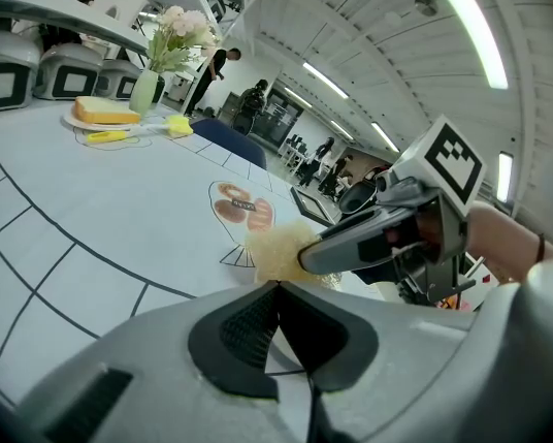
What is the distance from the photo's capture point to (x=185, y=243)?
145 mm

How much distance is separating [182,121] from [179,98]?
4918mm

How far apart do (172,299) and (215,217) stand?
0.120m

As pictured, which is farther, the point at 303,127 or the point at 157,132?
the point at 303,127

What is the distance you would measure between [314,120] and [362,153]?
172.3cm

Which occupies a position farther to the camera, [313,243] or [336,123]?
[336,123]

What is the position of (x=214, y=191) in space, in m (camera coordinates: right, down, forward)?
(-0.103, -0.048, 0.244)

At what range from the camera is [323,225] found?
1.367 feet

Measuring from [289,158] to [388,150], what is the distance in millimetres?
3069

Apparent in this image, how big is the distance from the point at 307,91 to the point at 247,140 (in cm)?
466.4

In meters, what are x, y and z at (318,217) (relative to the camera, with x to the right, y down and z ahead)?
(0.112, -0.010, 0.408)

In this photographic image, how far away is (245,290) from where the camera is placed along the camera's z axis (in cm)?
9.4

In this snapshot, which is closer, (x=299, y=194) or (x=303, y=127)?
(x=299, y=194)

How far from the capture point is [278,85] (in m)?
3.452

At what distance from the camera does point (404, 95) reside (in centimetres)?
164.7

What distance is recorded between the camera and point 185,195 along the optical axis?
19.6 centimetres

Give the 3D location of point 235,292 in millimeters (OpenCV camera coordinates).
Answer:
(-24, 43, 89)

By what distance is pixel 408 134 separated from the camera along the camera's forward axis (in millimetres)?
2745

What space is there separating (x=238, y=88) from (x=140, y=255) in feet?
16.778

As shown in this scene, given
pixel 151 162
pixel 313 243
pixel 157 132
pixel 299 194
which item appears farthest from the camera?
pixel 299 194

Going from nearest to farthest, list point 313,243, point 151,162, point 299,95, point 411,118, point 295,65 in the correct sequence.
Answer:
point 313,243 < point 151,162 < point 411,118 < point 295,65 < point 299,95

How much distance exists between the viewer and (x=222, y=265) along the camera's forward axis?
0.153m

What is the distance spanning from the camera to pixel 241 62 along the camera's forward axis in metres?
3.056
